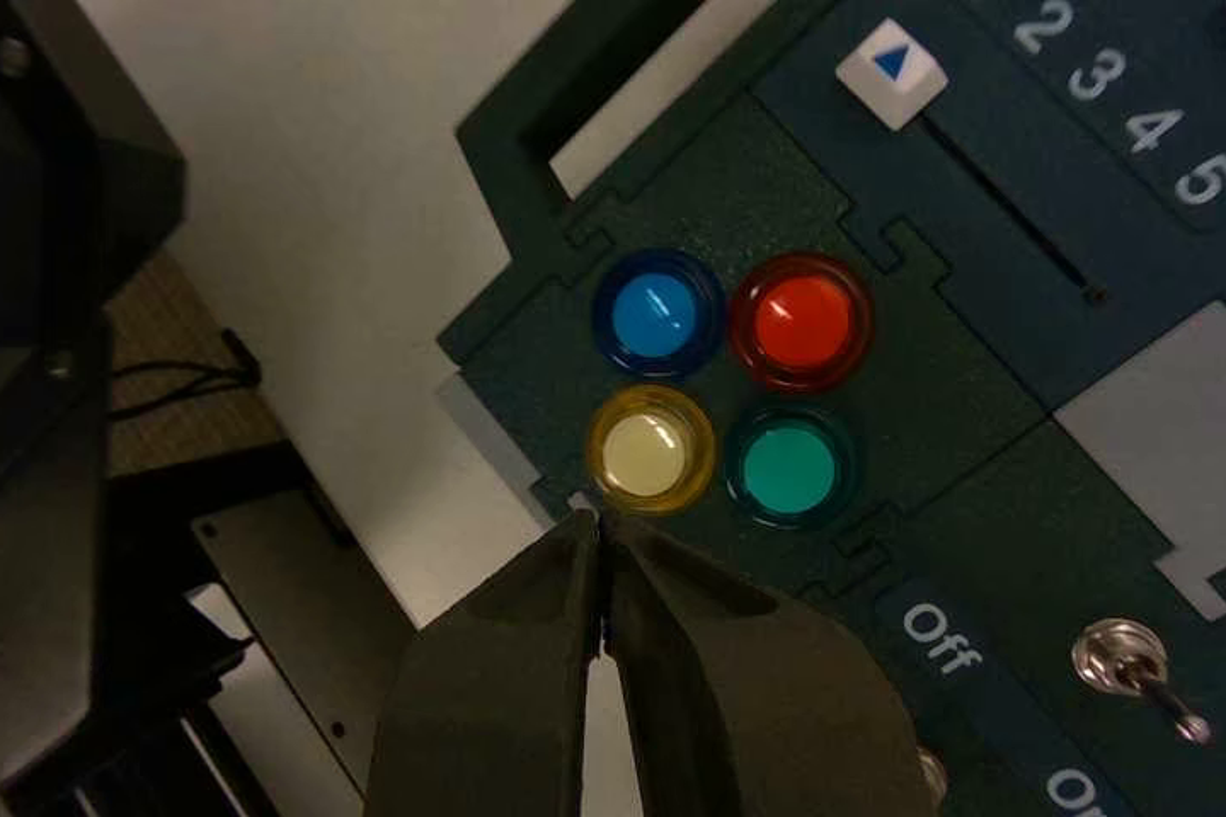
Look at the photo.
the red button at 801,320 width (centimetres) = 3.2
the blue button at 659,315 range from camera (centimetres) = 17.3
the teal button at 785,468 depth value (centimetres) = 16.6
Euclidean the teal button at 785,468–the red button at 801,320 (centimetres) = 3.4
